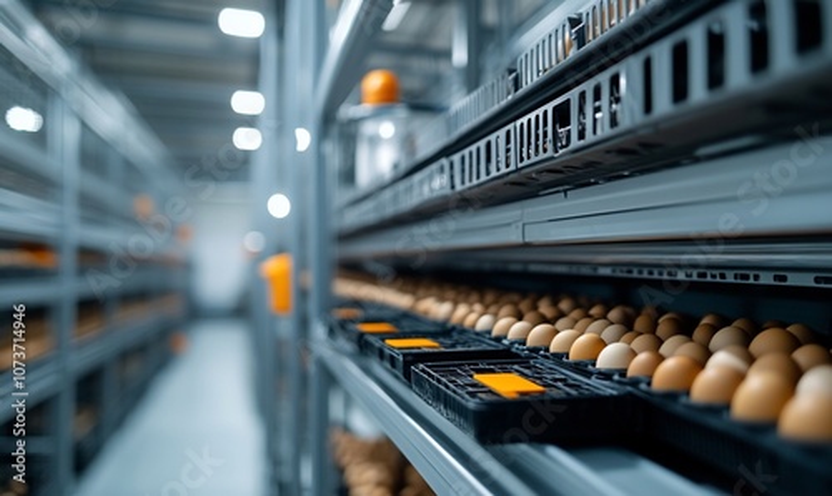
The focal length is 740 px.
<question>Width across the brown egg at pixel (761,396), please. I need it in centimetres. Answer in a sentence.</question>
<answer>The true width of the brown egg at pixel (761,396) is 4.9 centimeters.</answer>
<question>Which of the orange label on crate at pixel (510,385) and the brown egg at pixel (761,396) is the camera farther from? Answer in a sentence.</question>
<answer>Checking the orange label on crate at pixel (510,385) against the brown egg at pixel (761,396), the farther from the camera turns out to be the orange label on crate.</answer>
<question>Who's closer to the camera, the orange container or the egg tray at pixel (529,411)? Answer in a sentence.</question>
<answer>Between the orange container and the egg tray at pixel (529,411), the one closer to the camera is the egg tray.</answer>
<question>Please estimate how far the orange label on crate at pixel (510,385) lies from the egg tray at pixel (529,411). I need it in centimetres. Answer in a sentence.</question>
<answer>The direct distance between the orange label on crate at pixel (510,385) and the egg tray at pixel (529,411) works out to 5.7 centimeters.</answer>
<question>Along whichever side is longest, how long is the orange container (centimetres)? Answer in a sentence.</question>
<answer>Judging from the image, the orange container is about 18.1 centimeters long.</answer>
